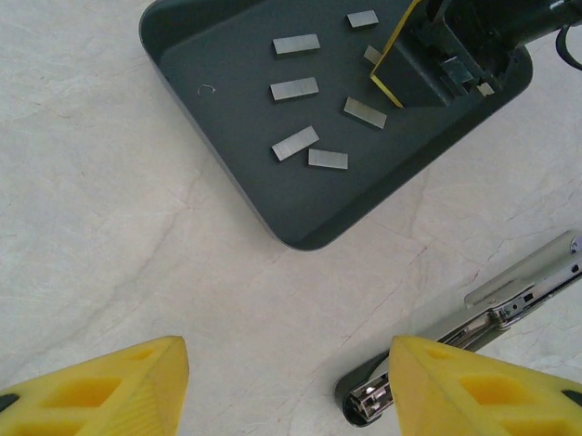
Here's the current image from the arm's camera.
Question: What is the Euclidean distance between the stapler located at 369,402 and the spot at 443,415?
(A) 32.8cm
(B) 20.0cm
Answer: (B)

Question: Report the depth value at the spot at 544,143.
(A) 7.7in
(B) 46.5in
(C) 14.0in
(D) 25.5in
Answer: (C)

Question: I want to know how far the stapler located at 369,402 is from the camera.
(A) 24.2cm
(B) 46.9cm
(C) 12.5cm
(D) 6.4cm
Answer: (A)

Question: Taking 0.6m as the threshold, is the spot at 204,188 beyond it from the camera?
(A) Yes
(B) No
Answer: (B)

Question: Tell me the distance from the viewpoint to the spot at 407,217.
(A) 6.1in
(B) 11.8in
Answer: (B)

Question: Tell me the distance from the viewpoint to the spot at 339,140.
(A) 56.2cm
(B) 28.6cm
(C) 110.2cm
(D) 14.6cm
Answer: (B)

